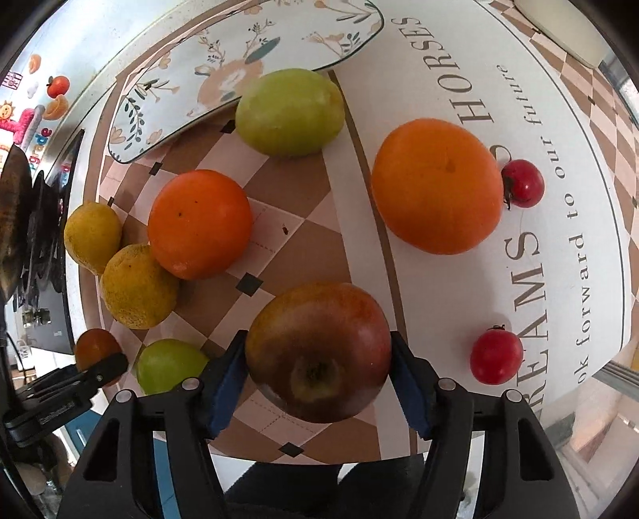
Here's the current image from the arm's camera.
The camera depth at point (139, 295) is 11.9 centimetres.
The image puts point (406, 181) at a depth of 8.8 centimetres.
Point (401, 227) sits 9.8 centimetres from the camera.
